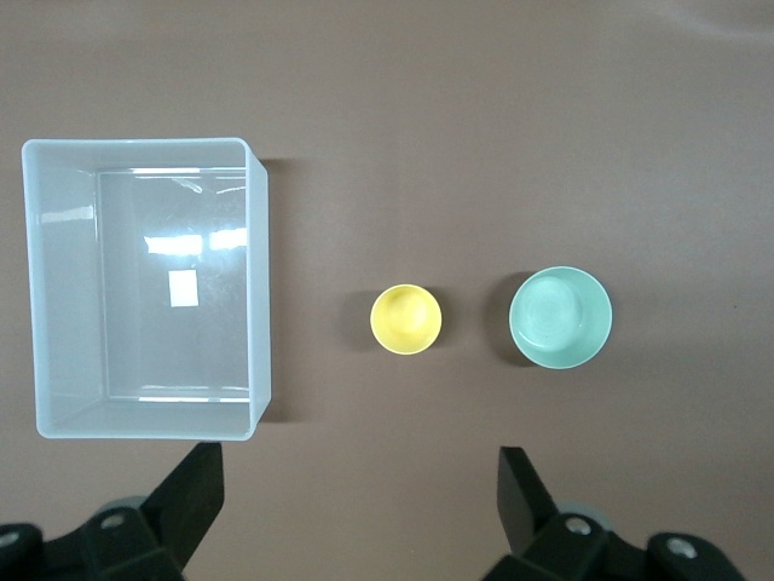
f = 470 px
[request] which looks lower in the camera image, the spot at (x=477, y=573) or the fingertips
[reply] The spot at (x=477, y=573) is lower in the camera image.
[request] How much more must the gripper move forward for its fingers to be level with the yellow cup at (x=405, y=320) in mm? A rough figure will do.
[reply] 423 mm ahead.
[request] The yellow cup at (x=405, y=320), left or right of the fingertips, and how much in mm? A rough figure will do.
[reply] My estimate is 28 mm right.
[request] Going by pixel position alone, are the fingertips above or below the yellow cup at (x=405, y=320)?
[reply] In the image, the fingertips are below the yellow cup at (x=405, y=320).
